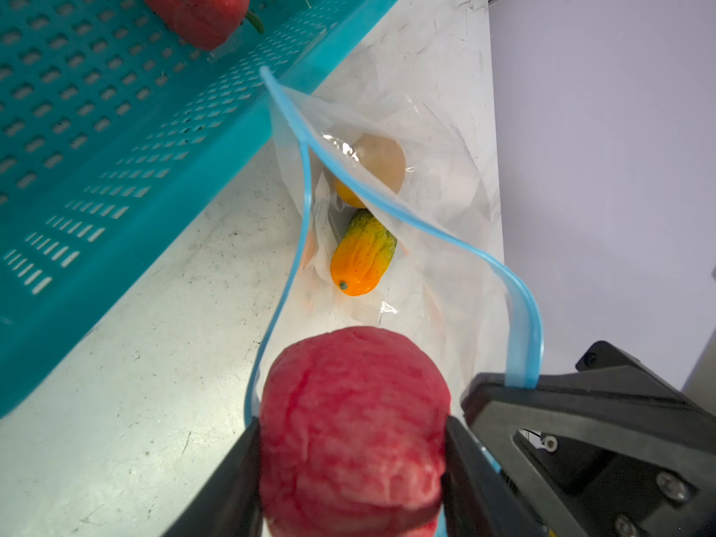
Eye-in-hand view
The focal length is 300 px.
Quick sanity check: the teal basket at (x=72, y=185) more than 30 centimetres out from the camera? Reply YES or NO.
NO
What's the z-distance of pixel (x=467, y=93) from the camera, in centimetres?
50.4 centimetres
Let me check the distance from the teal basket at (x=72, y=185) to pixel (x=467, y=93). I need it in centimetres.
53.5 centimetres
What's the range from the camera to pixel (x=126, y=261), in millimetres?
98 millimetres
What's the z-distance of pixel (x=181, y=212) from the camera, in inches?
4.3 inches
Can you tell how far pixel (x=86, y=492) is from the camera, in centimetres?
17.0 centimetres
